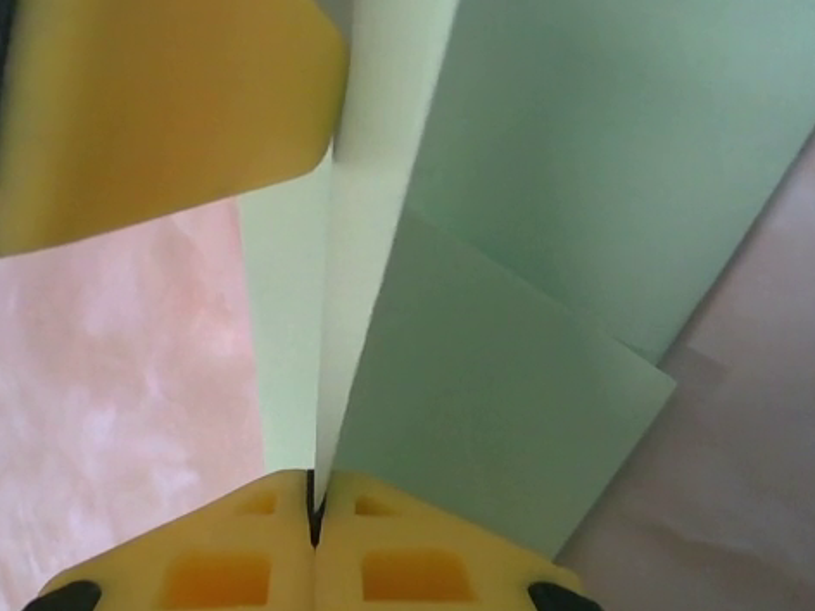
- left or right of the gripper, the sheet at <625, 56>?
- right
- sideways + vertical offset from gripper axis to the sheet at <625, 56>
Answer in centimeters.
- 4.1 cm to the right, 5.7 cm up
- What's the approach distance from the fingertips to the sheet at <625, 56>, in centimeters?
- 2.5 cm
